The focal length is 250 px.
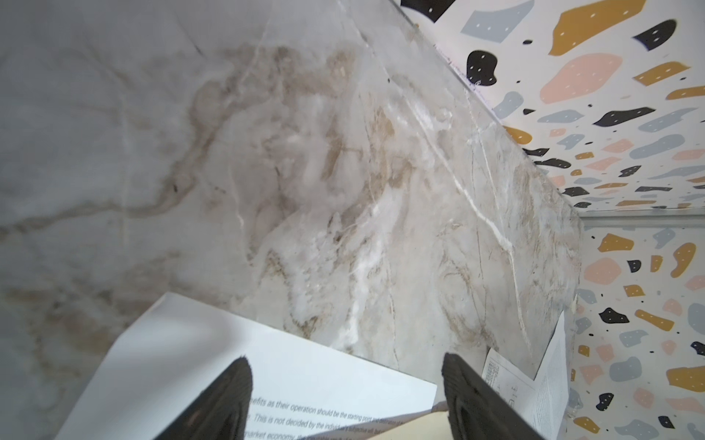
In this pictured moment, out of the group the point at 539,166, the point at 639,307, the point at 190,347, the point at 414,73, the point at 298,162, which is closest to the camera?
the point at 190,347

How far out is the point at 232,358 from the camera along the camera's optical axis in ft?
0.345

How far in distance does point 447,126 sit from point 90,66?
206mm

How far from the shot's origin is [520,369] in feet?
1.069

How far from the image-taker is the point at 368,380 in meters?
0.154

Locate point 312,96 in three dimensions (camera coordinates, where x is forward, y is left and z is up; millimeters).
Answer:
(124, 18, 63)

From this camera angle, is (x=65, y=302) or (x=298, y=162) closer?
(x=65, y=302)

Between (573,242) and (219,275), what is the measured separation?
2.081 feet

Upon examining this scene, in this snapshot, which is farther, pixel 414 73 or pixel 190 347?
pixel 414 73

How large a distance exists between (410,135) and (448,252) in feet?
0.314

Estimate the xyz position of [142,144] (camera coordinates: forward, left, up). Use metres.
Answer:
(0.085, 0.070, 0.028)

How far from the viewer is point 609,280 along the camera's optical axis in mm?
550

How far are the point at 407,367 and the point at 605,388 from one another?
0.667 meters

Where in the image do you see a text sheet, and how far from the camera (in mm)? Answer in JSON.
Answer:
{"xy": [289, 365], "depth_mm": 121}

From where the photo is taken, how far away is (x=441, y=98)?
7.62 inches

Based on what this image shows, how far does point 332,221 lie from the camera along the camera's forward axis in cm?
13.5

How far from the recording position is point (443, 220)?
201 millimetres

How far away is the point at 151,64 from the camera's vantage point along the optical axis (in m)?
0.086
